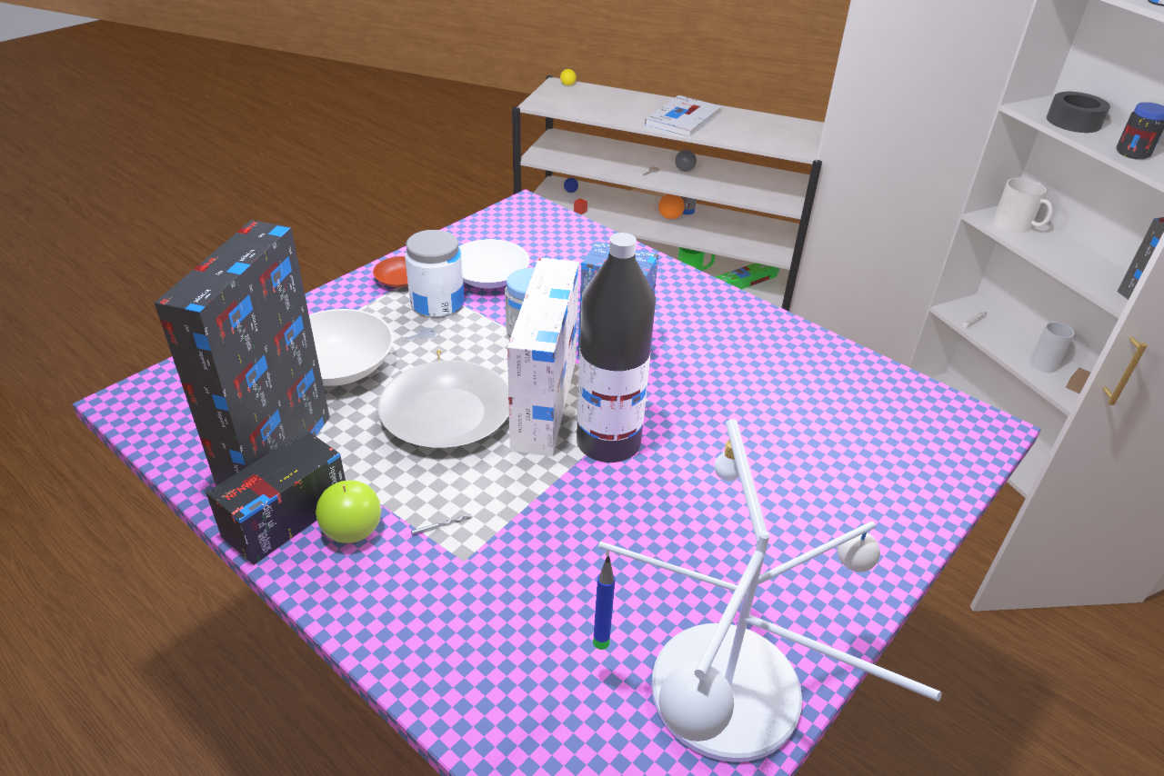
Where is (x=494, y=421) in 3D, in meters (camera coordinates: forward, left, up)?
(1.195, 0.119, -0.045)

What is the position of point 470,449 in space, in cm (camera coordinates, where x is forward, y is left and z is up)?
(117.4, 14.8, -8.2)

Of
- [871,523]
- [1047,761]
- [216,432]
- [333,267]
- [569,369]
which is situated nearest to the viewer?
[871,523]

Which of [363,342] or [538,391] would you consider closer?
[538,391]

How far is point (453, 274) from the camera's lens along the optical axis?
1.363m

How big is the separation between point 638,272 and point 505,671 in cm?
46.3

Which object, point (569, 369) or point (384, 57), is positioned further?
point (384, 57)

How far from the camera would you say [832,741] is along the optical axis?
68.96 inches

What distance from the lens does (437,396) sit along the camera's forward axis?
1.248 meters

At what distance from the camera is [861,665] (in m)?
0.734

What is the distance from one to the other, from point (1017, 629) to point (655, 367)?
1.221m

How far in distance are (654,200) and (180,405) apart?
5.270 feet

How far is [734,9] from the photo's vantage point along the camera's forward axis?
3.699m

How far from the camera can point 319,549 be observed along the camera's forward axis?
1.037 metres

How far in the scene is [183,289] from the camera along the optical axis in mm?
916

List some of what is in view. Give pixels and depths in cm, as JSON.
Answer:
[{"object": "bowl", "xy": [491, 262], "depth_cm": 152.2}, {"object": "box", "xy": [275, 495], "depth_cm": 99.5}]

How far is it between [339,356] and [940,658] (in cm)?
143.0

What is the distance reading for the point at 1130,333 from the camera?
150.3cm
